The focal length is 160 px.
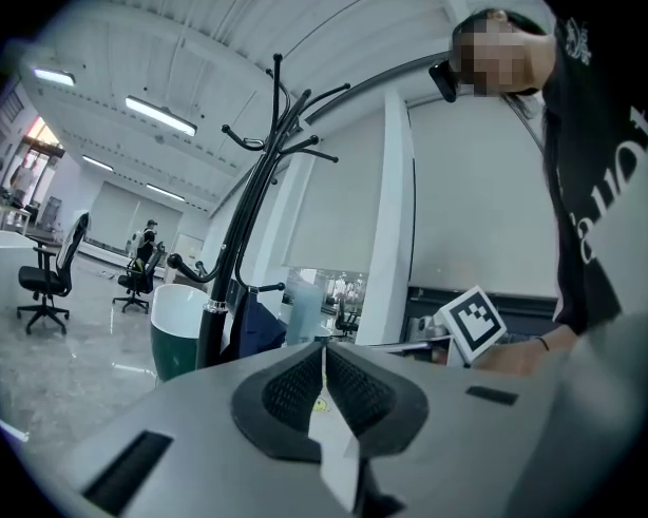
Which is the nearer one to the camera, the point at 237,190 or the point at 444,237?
the point at 444,237

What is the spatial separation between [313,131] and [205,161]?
2.229 metres

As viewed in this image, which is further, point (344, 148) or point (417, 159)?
point (344, 148)

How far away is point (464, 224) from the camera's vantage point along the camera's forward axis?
0.550m

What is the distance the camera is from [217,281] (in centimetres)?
28.7

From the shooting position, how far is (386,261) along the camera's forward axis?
0.535 meters

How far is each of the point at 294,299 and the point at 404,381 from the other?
152.3cm

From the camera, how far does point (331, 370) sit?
3.64 inches

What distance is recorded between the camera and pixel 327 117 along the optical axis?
4.342 feet

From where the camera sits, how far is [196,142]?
6.449ft

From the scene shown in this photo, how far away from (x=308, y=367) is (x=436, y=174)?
0.991 meters

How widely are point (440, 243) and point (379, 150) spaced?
29.19 inches

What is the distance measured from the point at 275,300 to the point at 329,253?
590mm

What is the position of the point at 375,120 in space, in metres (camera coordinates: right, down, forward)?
(0.418, -1.132, 1.034)

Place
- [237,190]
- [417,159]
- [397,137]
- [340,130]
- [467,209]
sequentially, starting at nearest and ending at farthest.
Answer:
[467,209], [397,137], [417,159], [340,130], [237,190]

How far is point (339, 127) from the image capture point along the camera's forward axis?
1340 millimetres

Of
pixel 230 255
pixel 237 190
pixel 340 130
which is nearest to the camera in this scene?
pixel 230 255

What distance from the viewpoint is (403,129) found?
0.702m

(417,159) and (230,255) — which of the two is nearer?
(230,255)

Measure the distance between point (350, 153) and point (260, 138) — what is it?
1686 millimetres

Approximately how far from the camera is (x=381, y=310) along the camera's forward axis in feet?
1.623

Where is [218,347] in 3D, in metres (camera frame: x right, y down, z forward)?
(-0.227, 0.191, 0.280)

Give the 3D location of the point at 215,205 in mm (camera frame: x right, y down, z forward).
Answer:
(-2981, -1502, 3794)
